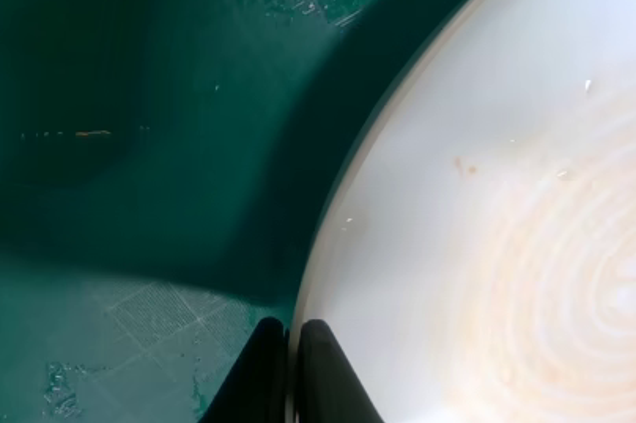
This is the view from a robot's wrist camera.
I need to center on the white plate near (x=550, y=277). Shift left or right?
right
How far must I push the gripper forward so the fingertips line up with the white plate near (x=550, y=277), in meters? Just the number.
0.023
